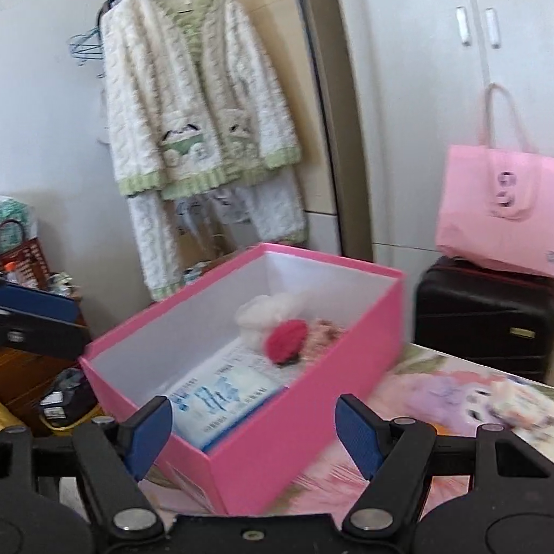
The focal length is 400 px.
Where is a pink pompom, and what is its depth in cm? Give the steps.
Position in the image: (286, 341)
Endpoints: (276, 364), (293, 319)
Size in the image = sqrt((293 - 276)^2 + (364 - 319)^2) = 48 px
Physical size: about 5.6 cm
Distance = focal length * physical size / size in the image = 400 * 5.6 / 48 = 46.7 cm
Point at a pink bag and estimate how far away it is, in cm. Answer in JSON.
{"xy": [507, 207], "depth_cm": 71.7}
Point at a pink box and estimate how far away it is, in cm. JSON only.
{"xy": [169, 339], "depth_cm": 44.7}
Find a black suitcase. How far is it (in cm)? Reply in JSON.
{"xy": [501, 321], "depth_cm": 74.0}
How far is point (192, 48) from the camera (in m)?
0.926
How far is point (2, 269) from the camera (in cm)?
117.9
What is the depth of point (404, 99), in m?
0.845
